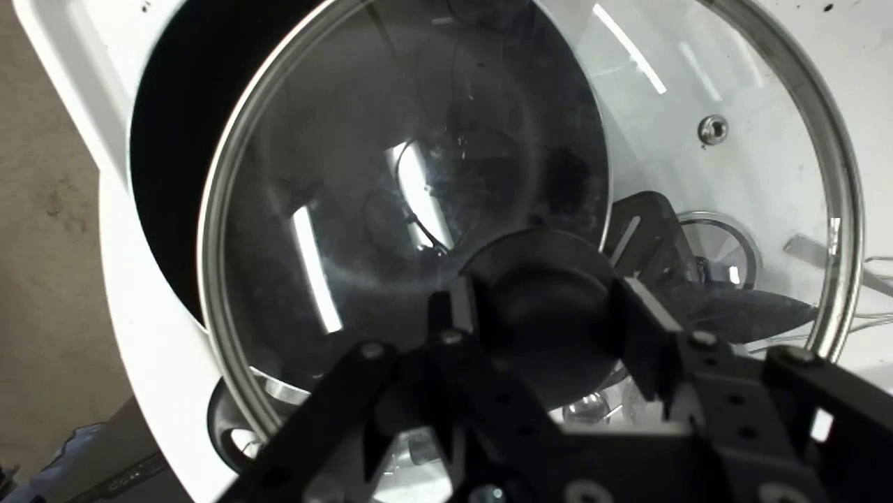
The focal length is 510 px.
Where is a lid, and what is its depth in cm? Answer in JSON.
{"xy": [674, 152], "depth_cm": 34.7}
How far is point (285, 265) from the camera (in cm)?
21.4
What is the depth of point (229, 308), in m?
0.214
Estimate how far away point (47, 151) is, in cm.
115.6
